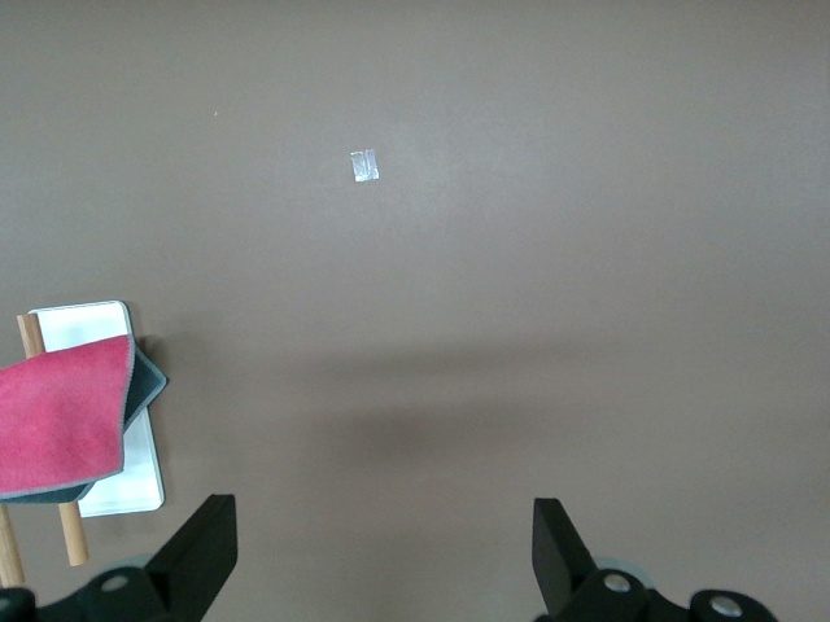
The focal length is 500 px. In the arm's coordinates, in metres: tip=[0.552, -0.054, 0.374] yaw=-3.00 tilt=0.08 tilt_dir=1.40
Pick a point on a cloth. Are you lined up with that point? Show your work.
Cloth: pixel (59, 421)
Where the gripper would land: (418, 317)
Error right in the picture ~ -0.322 m
Error up in the picture ~ -0.073 m
Picture right, in the arm's axes = (cos(yaw), sin(yaw)) = (cos(-3.00), sin(-3.00)) = (-0.990, -0.141)
Picture up, in the arm's axes = (-sin(yaw), cos(yaw)) = (0.141, -0.990)
Move = error right * picture right + error up * picture up = -0.322 * (-0.990, -0.141) + (-0.073) * (0.141, -0.990) = (0.308, 0.118) m
New position = tip + move = (0.552, -0.054) + (0.308, 0.118) = (0.860, 0.064) m
Distance to move = sqrt(0.308**2 + 0.118**2) = 0.330 m
Lined up (within 0.02 m)? 0.330 >= 0.02, so no
